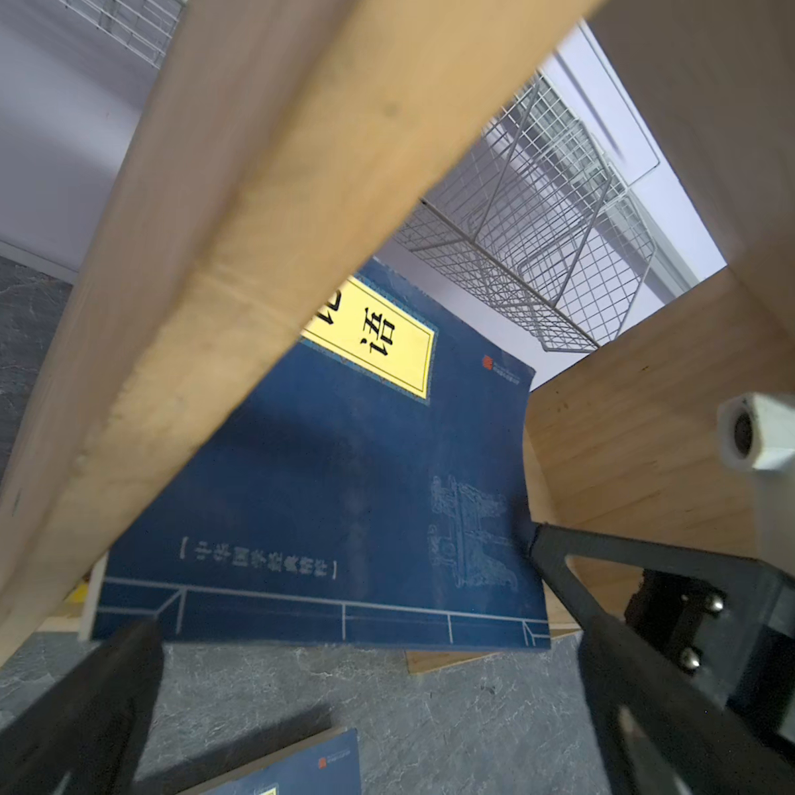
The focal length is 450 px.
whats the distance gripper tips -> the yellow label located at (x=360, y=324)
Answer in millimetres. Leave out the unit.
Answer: 119
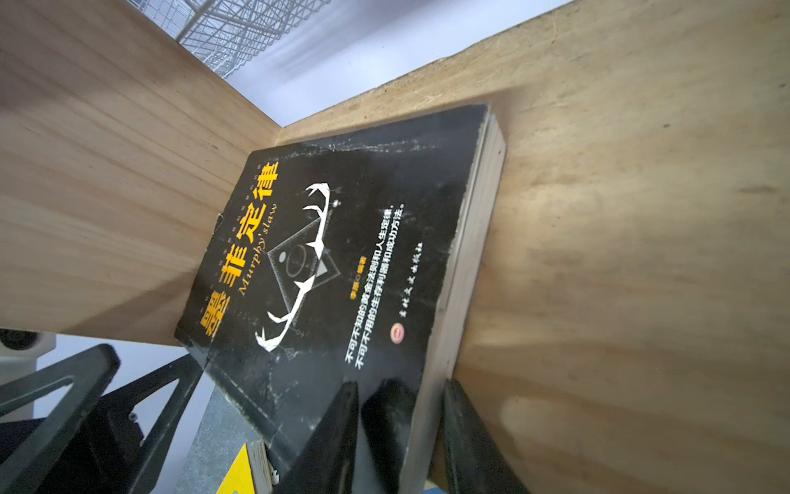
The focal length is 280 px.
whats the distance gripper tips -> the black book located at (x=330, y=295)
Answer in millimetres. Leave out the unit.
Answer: 51
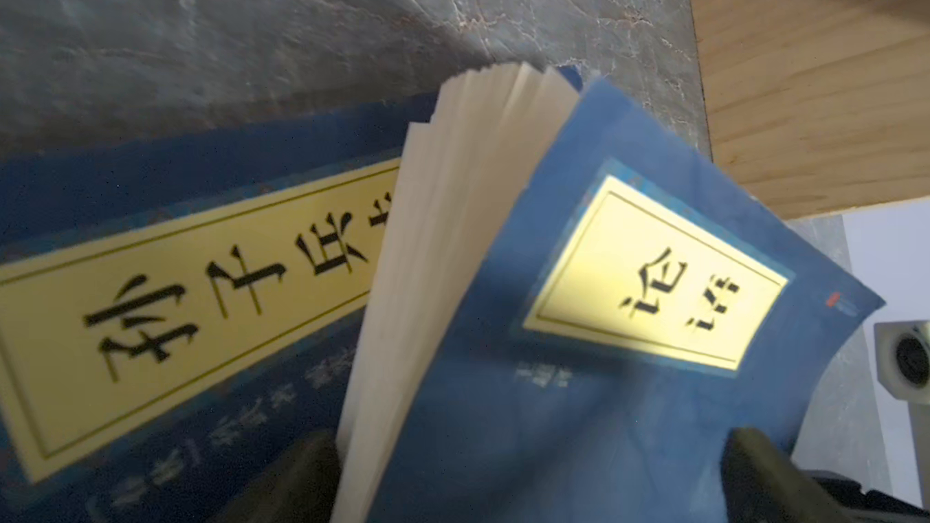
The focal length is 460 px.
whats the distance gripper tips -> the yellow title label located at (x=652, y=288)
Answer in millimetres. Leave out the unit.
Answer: 49
